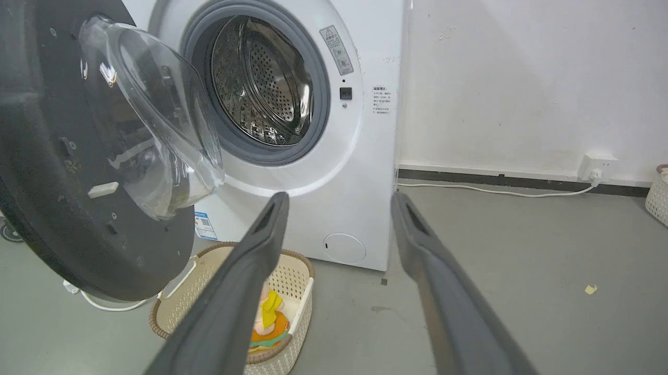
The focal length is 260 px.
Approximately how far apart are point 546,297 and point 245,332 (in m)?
0.809

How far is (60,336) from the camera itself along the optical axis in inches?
23.60

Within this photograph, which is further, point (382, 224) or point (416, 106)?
point (416, 106)

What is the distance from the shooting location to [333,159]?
555mm

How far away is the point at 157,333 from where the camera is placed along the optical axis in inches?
17.42

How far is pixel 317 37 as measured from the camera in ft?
1.445

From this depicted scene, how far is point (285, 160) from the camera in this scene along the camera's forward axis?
59.5cm

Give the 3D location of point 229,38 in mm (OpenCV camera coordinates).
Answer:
(-247, -347, 604)

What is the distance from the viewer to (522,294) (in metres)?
0.625

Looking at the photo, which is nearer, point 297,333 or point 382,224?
point 297,333

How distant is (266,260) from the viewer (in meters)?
0.086

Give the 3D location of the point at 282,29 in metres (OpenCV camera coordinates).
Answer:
(-0.089, -0.268, 0.441)

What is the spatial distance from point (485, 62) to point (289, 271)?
878 mm

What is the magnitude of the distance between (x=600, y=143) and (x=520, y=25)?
507 millimetres

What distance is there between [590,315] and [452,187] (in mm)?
581

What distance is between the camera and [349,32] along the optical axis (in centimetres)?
40.6

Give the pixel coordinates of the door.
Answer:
(51,219)
